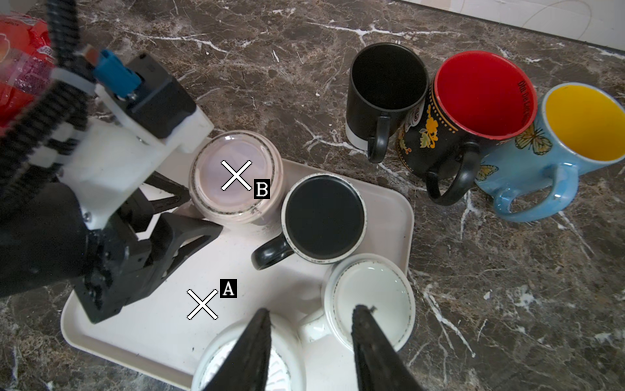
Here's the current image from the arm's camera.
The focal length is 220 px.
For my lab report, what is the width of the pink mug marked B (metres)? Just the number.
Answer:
0.080
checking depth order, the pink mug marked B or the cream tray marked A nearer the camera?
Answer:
pink mug
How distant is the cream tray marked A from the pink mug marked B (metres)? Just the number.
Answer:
0.174
